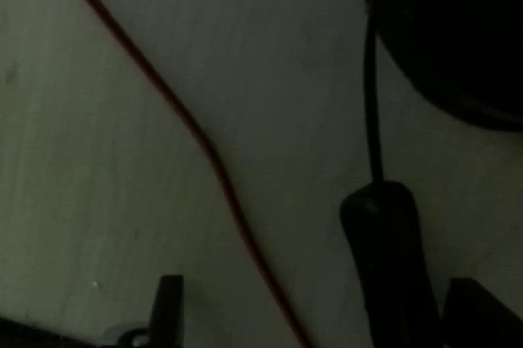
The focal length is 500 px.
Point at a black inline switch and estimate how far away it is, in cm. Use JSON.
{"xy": [377, 211], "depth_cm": 14.7}
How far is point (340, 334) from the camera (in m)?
0.169
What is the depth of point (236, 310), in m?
0.165
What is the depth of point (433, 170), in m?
0.161
